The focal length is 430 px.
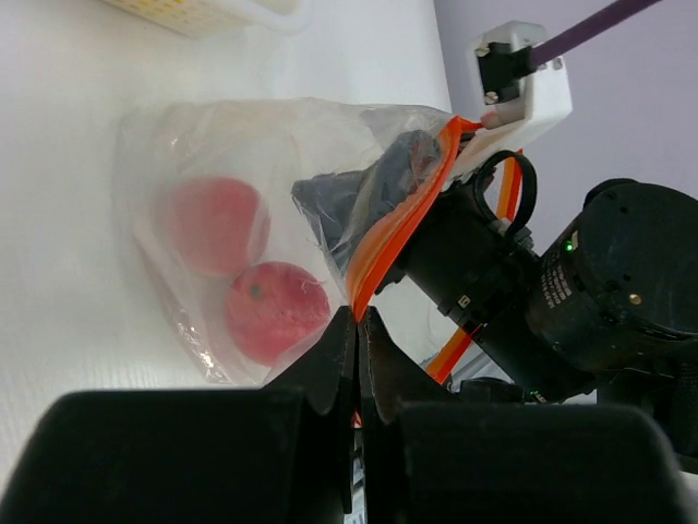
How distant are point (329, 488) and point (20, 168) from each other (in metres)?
0.290

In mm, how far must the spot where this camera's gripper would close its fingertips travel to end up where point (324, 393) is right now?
74

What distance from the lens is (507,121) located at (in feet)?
0.597

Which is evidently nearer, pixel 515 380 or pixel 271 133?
pixel 515 380

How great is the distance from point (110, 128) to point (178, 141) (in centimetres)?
4.9

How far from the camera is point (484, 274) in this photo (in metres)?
0.211

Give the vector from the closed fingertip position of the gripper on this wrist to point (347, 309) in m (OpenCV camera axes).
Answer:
(-0.003, -0.004, -0.012)

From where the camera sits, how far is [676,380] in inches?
6.88

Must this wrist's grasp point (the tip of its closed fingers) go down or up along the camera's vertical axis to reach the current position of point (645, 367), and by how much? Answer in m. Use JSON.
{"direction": "down", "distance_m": 0.025}

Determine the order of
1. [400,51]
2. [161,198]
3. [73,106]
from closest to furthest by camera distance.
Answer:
1. [73,106]
2. [161,198]
3. [400,51]

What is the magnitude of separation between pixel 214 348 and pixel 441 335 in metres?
0.361

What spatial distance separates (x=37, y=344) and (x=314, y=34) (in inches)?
15.45

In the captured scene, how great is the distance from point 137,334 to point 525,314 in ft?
0.829

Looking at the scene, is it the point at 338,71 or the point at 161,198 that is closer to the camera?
the point at 161,198

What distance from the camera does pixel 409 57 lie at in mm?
610

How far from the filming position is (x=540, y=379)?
19.9cm

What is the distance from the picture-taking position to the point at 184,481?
1.19 inches

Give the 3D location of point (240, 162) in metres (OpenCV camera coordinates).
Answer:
(-0.096, -0.085, 0.358)

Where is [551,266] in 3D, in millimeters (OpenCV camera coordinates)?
(73, 2, 158)

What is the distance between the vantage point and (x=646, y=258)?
0.134 meters

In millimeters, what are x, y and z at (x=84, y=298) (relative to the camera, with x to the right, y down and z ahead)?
(-175, 23, 273)

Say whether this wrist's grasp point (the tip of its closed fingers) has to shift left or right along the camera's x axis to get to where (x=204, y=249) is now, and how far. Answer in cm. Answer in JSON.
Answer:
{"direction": "left", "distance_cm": 11.5}

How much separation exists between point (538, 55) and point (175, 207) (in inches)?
10.45

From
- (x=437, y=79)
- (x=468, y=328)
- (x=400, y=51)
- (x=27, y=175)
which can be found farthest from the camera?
(x=437, y=79)

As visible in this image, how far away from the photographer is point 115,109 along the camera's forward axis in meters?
0.298

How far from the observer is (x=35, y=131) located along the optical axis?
26.1cm
